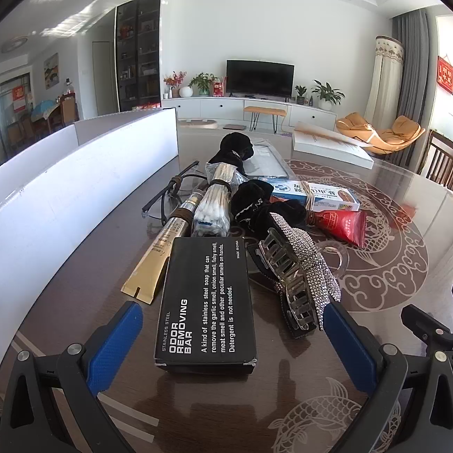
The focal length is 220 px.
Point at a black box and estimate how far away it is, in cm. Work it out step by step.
Pixel: (207, 300)
Opposite edges: (161, 303), (252, 306)
Apparent span = sqrt((252 - 161)^2 + (306 - 303)^2) = 91 px
Physical span ≈ 5.6 cm
Depth = focal length * physical span / apparent span = 220 * 5.6 / 91 = 13.5 cm
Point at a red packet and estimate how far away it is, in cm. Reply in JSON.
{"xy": [341, 223], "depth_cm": 21.4}
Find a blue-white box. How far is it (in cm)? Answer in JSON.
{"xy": [317, 195], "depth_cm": 25.5}
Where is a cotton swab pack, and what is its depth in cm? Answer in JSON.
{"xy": [214, 206], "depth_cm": 20.0}
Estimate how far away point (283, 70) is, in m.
2.074
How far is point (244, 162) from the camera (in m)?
0.327
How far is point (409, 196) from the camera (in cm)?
34.8
